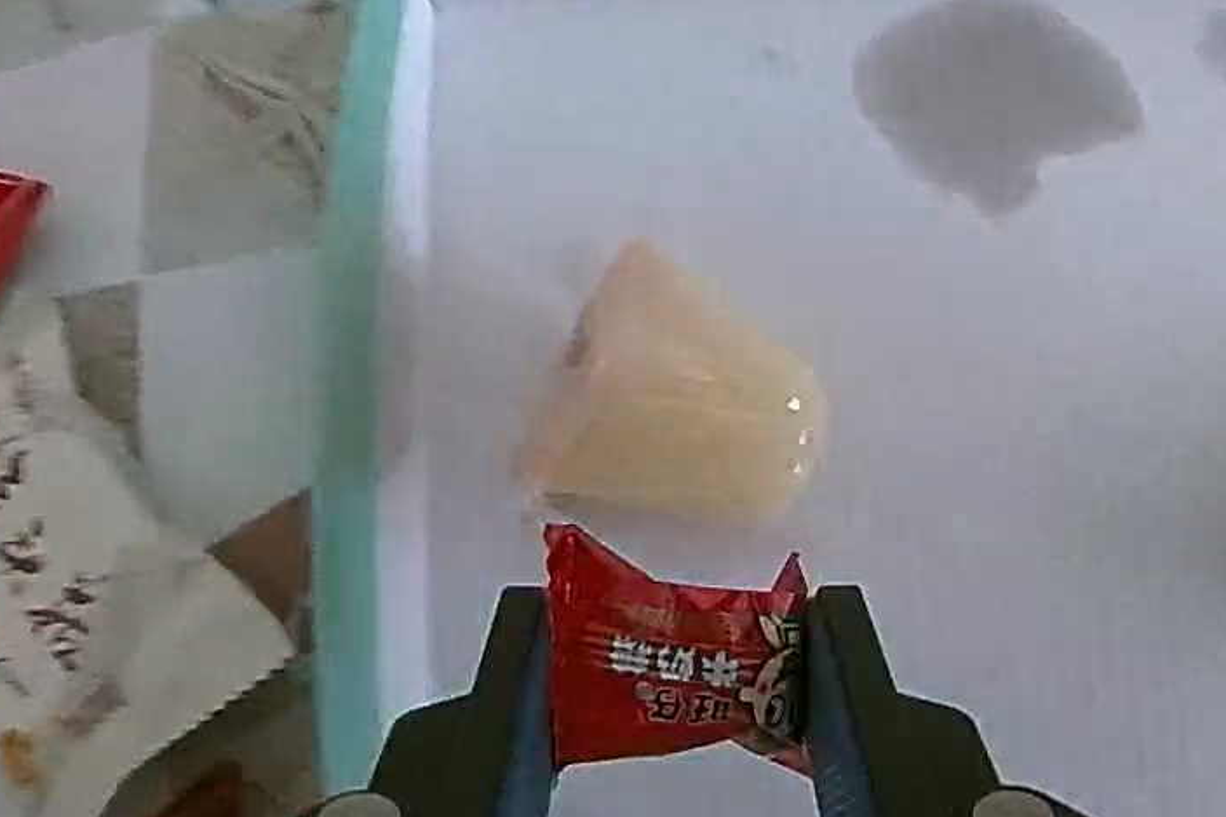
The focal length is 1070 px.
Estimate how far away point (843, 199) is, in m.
0.187
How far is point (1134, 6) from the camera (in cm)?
19.9
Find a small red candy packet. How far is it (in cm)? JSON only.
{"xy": [671, 675], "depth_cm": 11.4}
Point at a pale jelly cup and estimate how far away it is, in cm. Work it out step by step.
Pixel: (676, 396)
Opposite edges: (637, 519), (736, 305)
Apparent span = sqrt((736 - 637)**2 + (519 - 305)**2) = 236 px
Physical span ~ 3.3 cm
Distance from the camera = focal length * physical span / apparent span = 1070 * 3.3 / 236 = 15.0 cm
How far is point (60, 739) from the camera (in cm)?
14.7
